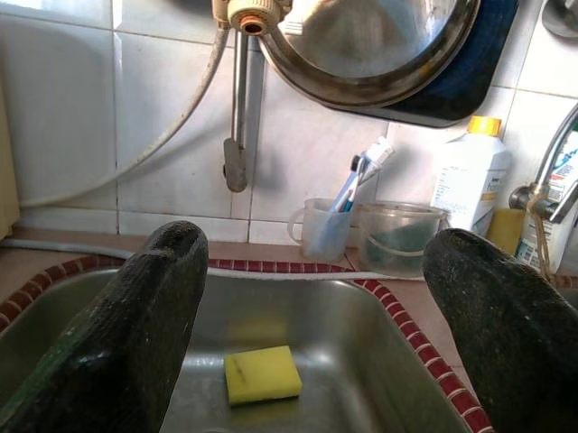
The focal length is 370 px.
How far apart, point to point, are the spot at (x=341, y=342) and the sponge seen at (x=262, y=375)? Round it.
Close to 5 in.
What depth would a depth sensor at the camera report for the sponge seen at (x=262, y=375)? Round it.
About 19 in.
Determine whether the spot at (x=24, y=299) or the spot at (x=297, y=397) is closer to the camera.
The spot at (x=24, y=299) is nearer the lens.
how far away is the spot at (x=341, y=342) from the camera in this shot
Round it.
20 in from the camera.
